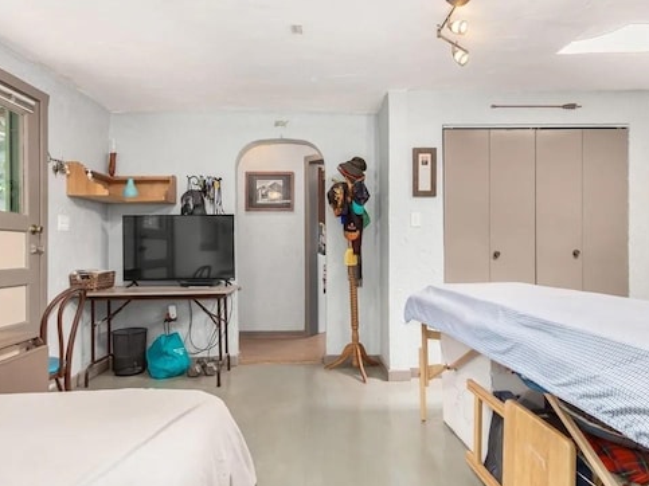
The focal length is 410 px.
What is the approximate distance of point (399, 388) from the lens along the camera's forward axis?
329cm

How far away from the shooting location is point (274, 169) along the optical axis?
527 centimetres

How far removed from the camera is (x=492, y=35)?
8.26 feet

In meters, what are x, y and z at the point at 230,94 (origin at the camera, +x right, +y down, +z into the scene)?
(-0.80, -1.25, 3.45)

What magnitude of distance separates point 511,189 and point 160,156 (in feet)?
10.5

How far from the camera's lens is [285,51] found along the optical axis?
265cm

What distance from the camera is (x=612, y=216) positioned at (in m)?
3.58

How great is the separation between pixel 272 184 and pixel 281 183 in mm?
122

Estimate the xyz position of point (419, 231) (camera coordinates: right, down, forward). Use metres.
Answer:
(0.80, -0.10, 3.52)

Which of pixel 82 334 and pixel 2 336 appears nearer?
pixel 2 336

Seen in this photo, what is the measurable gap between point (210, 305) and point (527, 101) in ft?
11.0

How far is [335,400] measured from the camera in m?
3.03

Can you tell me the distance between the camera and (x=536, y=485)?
141 cm

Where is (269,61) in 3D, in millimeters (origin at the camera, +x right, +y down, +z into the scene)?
(-378, -1238, 2793)

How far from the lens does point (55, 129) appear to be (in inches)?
119

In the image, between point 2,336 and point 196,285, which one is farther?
point 196,285

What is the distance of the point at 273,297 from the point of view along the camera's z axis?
525 centimetres

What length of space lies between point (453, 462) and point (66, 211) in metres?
3.19

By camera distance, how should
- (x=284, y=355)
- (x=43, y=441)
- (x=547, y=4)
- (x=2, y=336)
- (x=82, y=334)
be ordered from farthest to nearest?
(x=284, y=355) → (x=82, y=334) → (x=547, y=4) → (x=2, y=336) → (x=43, y=441)

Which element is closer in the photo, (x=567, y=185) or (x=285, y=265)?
(x=567, y=185)

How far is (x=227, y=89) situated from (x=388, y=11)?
160 centimetres

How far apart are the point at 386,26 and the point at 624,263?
2888 millimetres

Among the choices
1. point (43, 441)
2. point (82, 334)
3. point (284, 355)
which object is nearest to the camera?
point (43, 441)
